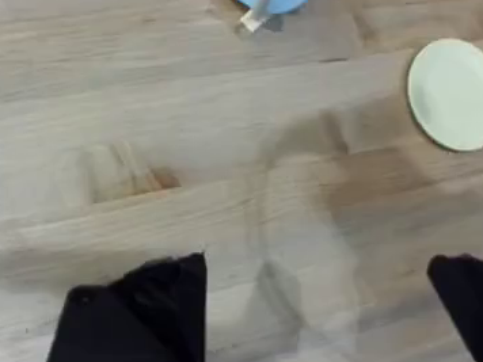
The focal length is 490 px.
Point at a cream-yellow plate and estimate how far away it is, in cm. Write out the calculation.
Pixel: (459, 102)
Opposite edges: (457, 39), (457, 149)
Size in the image = 149 - 39 = 110 px
True size ≈ 11.4 cm
Depth = focal length * true size / size in the image = 490 * 11.4 / 110 = 50.8 cm
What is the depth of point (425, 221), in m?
0.468
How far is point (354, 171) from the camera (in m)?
0.455
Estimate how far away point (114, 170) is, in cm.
39.9
